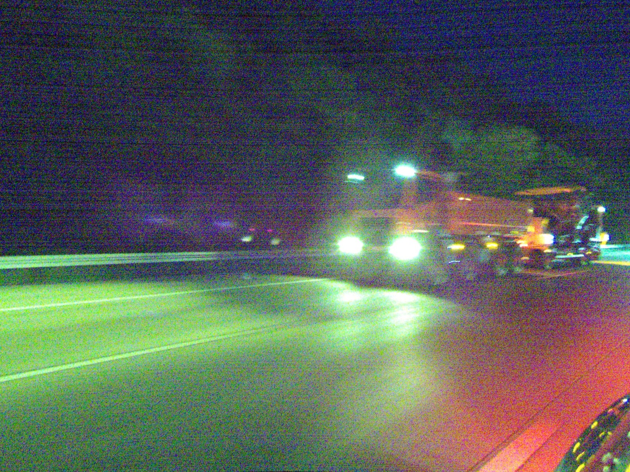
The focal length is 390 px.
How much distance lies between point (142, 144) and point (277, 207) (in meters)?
7.47

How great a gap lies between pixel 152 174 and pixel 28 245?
21.0 ft

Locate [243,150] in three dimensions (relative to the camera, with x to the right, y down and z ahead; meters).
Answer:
(-4.45, -5.06, 23.80)

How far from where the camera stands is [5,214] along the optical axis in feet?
40.0

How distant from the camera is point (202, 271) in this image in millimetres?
13434

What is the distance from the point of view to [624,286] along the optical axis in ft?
39.3

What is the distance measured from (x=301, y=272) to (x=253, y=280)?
107 inches

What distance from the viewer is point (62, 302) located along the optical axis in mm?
7397

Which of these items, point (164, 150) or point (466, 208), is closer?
point (466, 208)

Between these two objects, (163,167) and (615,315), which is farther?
(163,167)

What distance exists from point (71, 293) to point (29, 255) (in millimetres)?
2531

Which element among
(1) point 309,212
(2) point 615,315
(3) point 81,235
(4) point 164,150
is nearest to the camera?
(2) point 615,315

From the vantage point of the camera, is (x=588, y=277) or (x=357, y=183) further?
(x=588, y=277)

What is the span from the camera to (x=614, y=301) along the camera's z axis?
9.14 meters

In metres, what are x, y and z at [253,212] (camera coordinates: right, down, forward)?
(-3.26, -1.21, 20.37)

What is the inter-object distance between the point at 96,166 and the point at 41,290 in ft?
28.9

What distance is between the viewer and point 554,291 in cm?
1044

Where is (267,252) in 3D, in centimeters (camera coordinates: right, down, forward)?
(-190, 63, 1547)

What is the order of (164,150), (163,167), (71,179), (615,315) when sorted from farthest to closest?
(164,150) → (163,167) → (71,179) → (615,315)

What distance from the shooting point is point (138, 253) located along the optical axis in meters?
14.4

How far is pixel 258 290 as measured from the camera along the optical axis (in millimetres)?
9647

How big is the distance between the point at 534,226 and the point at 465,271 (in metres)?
5.65

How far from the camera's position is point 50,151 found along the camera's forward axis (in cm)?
1539
